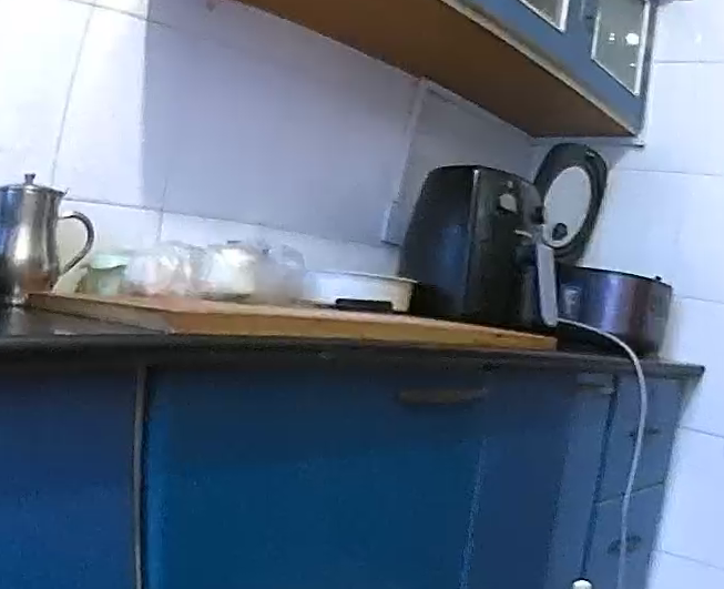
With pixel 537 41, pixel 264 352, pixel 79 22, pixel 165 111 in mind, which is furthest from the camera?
pixel 537 41

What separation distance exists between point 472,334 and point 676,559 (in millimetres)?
964

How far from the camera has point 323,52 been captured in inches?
49.20

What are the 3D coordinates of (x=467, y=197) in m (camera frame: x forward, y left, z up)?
(1.154, -0.172, 0.166)

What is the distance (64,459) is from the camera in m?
0.474

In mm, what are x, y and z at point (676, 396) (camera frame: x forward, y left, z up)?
(1362, -680, -208)

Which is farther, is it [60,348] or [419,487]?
[419,487]

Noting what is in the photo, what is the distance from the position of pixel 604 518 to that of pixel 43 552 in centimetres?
101.3

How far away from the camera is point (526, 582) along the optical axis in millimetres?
966

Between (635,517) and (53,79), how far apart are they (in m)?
1.333

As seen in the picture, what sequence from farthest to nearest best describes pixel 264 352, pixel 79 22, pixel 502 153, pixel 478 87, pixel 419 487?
pixel 502 153 → pixel 478 87 → pixel 79 22 → pixel 419 487 → pixel 264 352

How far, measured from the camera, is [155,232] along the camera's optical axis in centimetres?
106.0

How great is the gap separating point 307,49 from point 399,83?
244mm

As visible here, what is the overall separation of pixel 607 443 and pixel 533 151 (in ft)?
2.893

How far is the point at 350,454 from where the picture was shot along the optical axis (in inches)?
27.05

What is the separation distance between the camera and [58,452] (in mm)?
470

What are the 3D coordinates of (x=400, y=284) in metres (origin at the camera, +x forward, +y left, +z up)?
(1.082, -0.060, 0.015)

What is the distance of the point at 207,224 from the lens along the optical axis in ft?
3.686

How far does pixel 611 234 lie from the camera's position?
1568 mm

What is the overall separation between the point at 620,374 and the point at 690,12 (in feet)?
3.307

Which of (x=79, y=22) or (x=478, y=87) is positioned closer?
(x=79, y=22)

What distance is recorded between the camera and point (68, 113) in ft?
3.064

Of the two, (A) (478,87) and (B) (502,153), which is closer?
(A) (478,87)
